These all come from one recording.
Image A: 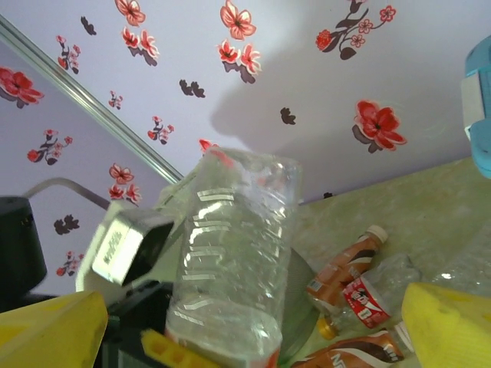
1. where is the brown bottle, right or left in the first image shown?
Right
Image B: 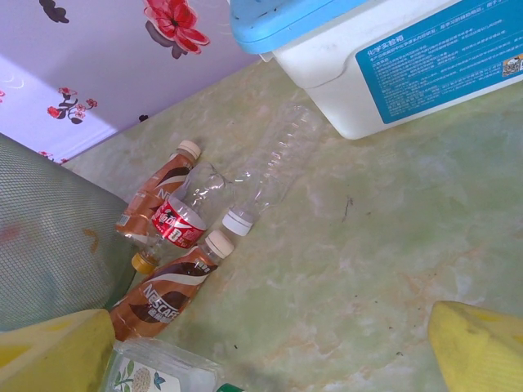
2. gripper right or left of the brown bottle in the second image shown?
Right
